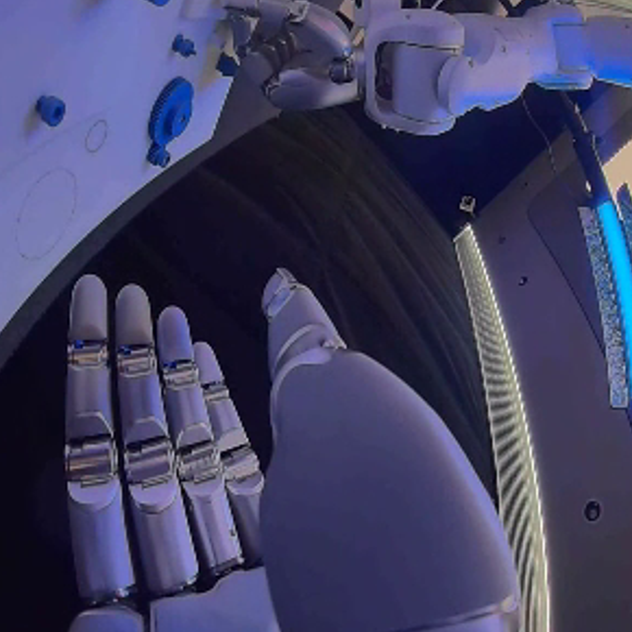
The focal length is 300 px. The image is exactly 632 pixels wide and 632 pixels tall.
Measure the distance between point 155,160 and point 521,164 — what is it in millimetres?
3288

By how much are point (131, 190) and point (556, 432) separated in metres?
1.630

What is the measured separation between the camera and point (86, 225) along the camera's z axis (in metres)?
0.224

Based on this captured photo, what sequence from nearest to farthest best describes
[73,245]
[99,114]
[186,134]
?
[99,114]
[73,245]
[186,134]

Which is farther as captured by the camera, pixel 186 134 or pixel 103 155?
pixel 186 134

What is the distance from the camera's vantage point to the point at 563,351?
4.112ft

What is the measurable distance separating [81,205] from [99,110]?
72 millimetres

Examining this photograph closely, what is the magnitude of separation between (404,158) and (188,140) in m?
2.822

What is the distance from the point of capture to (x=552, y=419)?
3.669 ft

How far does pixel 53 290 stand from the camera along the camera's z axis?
0.222m

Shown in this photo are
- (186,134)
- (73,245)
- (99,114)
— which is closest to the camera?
(99,114)

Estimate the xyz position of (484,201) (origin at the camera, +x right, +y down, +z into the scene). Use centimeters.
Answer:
(171.3, -100.1, 272.3)

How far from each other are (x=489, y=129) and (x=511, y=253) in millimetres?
1144

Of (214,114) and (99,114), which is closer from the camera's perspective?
(99,114)

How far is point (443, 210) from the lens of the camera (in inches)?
112.39

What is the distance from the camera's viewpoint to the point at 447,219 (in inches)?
113.32

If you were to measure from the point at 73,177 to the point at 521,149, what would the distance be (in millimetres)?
3366

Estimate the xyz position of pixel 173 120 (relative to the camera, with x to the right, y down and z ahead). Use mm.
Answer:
(-137, -163, 257)

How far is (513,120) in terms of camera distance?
7.607ft

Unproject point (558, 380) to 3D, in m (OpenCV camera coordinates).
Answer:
(1.248, 0.195, 1.198)

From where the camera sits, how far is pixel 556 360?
4.148 ft

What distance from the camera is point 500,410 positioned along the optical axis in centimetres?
137.6
